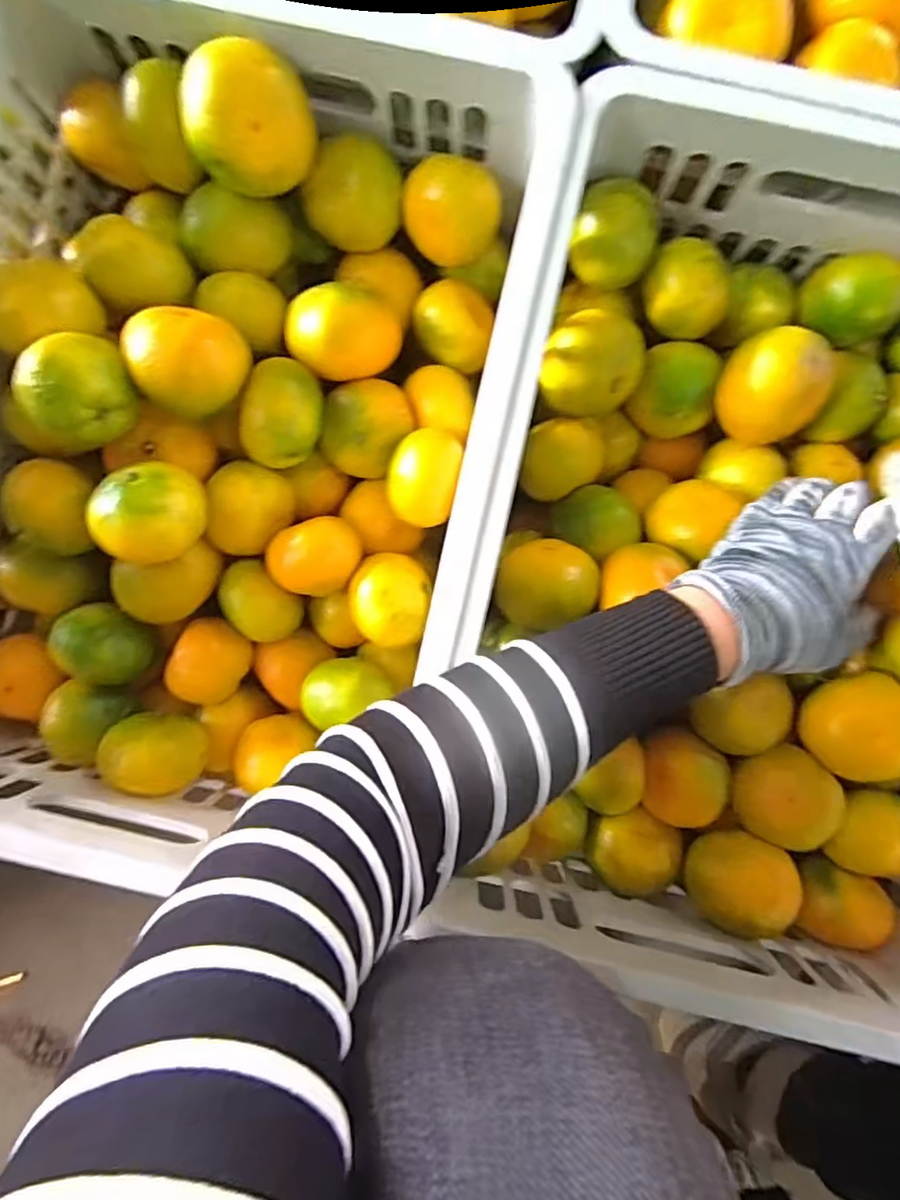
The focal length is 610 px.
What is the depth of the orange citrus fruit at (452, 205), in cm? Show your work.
Edges: (450, 155), (450, 269)
Physical size: about 7.7 cm
Apparent size = 269 - 155 = 114 px
Depth = focal length * physical size / apparent size = 610 * 7.7 / 114 = 41.2 cm
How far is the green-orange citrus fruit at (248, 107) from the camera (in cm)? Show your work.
Edges: (249, 38), (249, 196)
Physical size: about 9.3 cm
Apparent size = 196 - 38 = 158 px
Depth = focal length * physical size / apparent size = 610 * 9.3 / 158 = 35.9 cm
